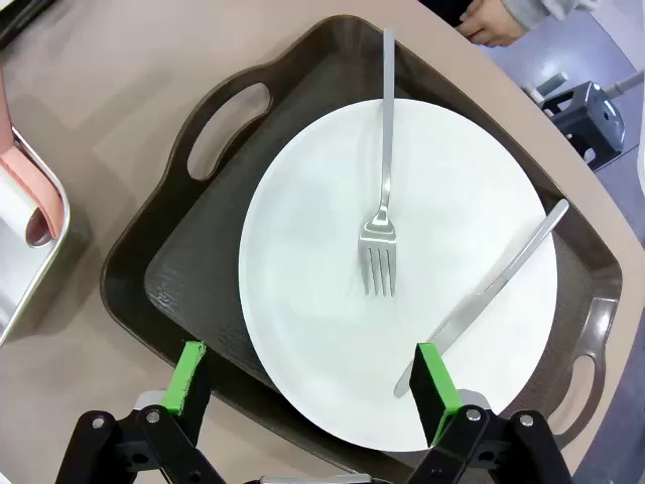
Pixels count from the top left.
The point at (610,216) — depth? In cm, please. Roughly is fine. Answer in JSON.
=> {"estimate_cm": 32}
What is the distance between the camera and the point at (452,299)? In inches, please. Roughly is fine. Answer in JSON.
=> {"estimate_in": 10}
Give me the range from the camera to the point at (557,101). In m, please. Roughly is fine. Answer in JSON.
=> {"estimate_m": 1.17}
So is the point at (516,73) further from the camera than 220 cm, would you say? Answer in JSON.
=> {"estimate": false}
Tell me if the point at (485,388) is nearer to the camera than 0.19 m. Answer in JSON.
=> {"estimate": false}
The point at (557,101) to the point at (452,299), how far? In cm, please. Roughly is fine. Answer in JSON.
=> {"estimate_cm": 139}
